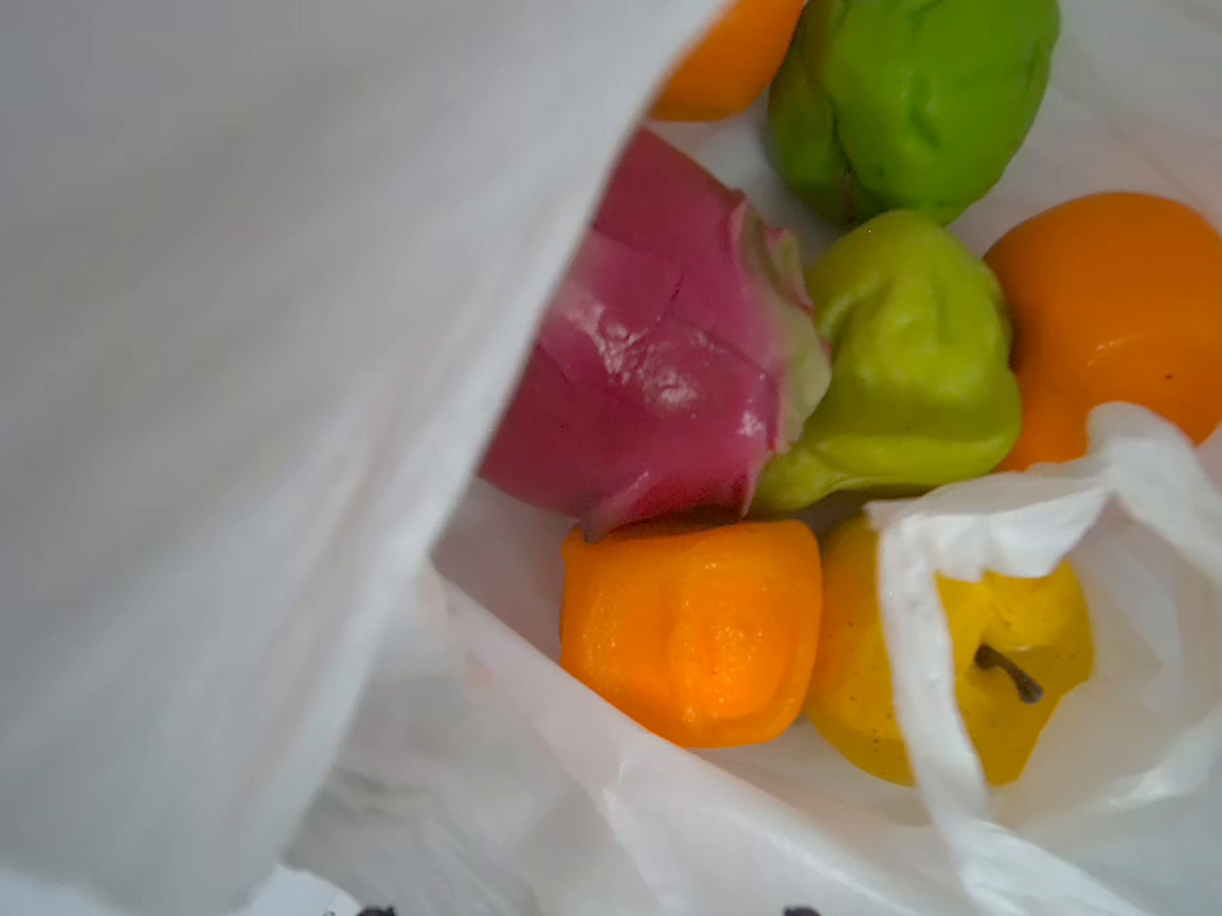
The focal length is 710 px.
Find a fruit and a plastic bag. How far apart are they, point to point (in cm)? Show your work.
Fruit: pixel (687, 631), depth ≈ 16.2 cm
Plastic bag: pixel (23, 372), depth ≈ 19.3 cm
Offset across the image ≈ 18.6 cm
Depth offset = 19.3 - 16.2 = 3.1 cm
Distance = √(offset across the image² + depth offset²) = √(18.6² + 3.1²) = 18.9 cm
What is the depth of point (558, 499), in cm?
16.4
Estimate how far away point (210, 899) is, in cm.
20.5
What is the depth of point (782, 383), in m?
0.15
